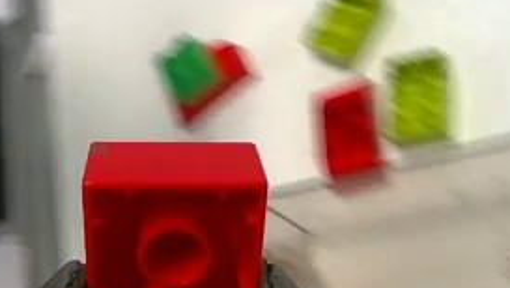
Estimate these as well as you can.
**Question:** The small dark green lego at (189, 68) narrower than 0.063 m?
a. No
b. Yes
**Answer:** b. Yes

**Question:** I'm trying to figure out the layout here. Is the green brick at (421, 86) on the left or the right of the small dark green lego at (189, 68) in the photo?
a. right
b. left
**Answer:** a. right

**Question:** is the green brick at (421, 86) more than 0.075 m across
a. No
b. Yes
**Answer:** a. No

